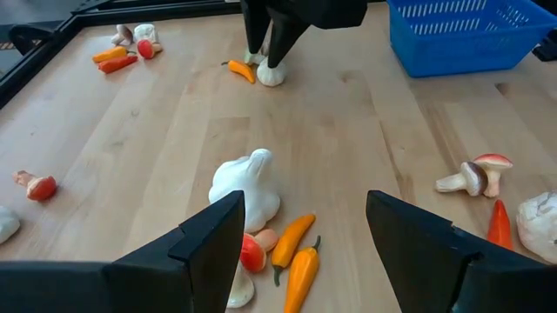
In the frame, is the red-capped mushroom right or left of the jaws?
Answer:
left
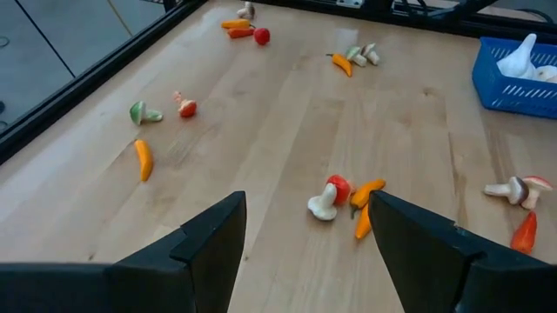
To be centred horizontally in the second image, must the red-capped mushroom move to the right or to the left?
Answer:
left
